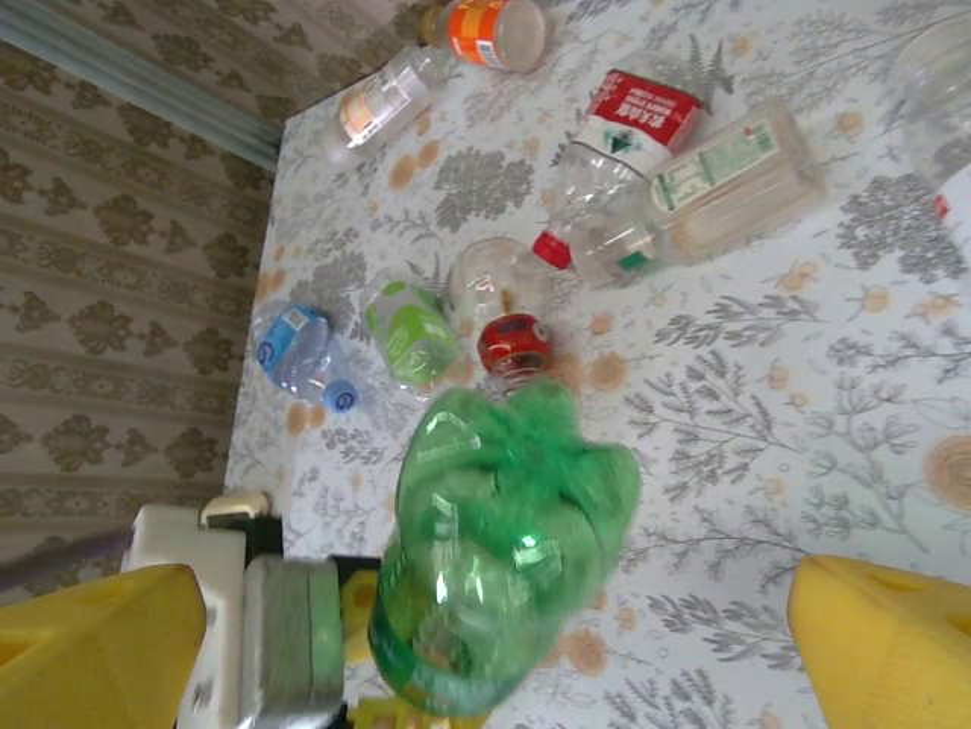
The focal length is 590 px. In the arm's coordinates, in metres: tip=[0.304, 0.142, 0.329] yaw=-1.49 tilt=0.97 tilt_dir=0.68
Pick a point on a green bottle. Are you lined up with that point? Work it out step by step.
Green bottle: at (513, 509)
Where the gripper would land if it went straight down: (853, 556)
Error right in the image ~ -0.024 m
Error up in the image ~ 0.015 m
Image right, in the arm's axes = (cos(yaw), sin(yaw)) = (cos(-1.49), sin(-1.49)) = (0.081, -0.997)
Image up, in the arm's axes = (-sin(yaw), cos(yaw)) = (0.997, 0.081)
Move = error right * image right + error up * image up = -0.024 * (0.081, -0.997) + 0.015 * (0.997, 0.081) = (0.013, 0.025) m
Goal = tip + move = (0.304, 0.142) + (0.013, 0.025) = (0.317, 0.167) m
Distance to move = sqrt(0.013**2 + 0.025**2) = 0.028 m
Lined up (within 0.02 m)? 0.028 >= 0.02, so no
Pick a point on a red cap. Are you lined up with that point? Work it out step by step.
Red cap: at (551, 249)
Where the gripper would land if it went straight down: (853, 556)
Error right in the image ~ -0.156 m
Error up in the image ~ 0.227 m
Image right, in the arm's axes = (cos(yaw), sin(yaw)) = (cos(-1.49), sin(-1.49)) = (0.081, -0.997)
Image up, in the arm's axes = (-sin(yaw), cos(yaw)) = (0.997, 0.081)
Move = error right * image right + error up * image up = -0.156 * (0.081, -0.997) + 0.227 * (0.997, 0.081) = (0.214, 0.174) m
Goal = tip + move = (0.304, 0.142) + (0.214, 0.174) = (0.518, 0.316) m
Distance to move = sqrt(0.214**2 + 0.174**2) = 0.276 m
Lined up (within 0.02 m)? 0.276 >= 0.02, so no
